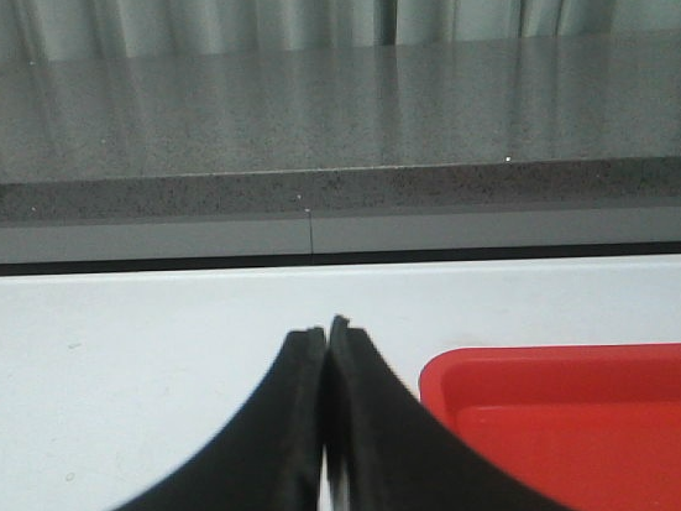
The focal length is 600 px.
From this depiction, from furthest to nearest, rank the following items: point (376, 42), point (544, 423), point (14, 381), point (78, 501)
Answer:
point (376, 42) → point (14, 381) → point (544, 423) → point (78, 501)

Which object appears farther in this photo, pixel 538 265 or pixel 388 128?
pixel 388 128

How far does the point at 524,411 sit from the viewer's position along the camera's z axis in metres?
0.394

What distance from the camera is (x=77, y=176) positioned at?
550mm

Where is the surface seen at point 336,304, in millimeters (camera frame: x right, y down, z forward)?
(-3, 42, 518)

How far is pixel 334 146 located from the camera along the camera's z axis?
58.6cm

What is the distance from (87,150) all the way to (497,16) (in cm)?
77.6

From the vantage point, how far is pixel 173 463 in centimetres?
37.2

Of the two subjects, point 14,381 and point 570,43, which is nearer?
point 14,381

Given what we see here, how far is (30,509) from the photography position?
34.7 cm

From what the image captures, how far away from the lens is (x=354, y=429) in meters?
0.085

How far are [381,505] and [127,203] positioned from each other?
20.82 inches

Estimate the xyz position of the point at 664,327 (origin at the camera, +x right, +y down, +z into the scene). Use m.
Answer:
(0.244, 0.054, 0.470)

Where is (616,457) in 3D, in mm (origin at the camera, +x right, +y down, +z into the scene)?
(158, 115, 360)

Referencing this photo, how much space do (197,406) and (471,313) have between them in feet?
0.743

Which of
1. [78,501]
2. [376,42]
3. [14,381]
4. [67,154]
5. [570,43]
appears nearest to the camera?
[78,501]

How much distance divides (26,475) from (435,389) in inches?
9.90

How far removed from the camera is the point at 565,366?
39.2 cm

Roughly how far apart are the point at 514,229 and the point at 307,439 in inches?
20.29

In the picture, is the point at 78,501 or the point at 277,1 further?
the point at 277,1

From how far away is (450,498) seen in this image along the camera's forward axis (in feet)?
0.218

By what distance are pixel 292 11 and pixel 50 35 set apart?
1.451 feet

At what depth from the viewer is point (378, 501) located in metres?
0.066
